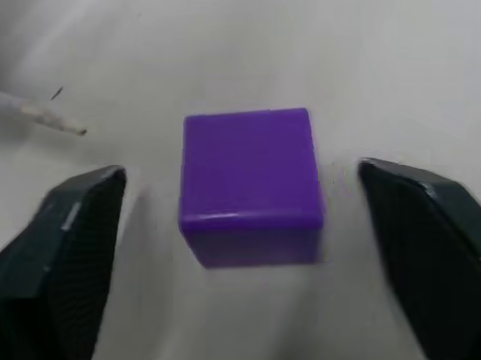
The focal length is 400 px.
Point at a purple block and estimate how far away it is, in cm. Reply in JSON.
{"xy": [251, 184], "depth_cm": 8.3}
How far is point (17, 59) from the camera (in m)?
0.16
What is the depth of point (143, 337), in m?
0.09
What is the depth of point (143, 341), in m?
0.09
